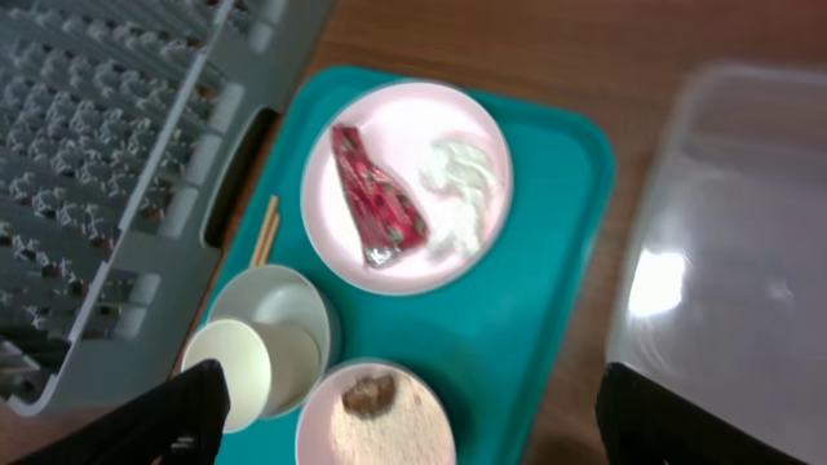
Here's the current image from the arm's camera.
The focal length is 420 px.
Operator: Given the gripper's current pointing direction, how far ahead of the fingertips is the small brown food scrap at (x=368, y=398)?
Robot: 17 centimetres.
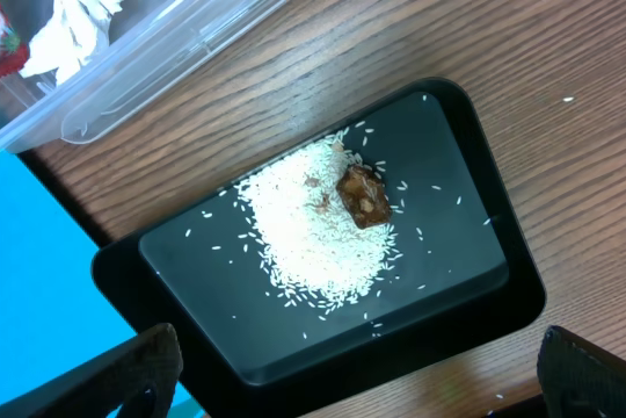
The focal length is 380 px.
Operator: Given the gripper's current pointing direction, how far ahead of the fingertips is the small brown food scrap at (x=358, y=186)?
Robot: 16 centimetres.
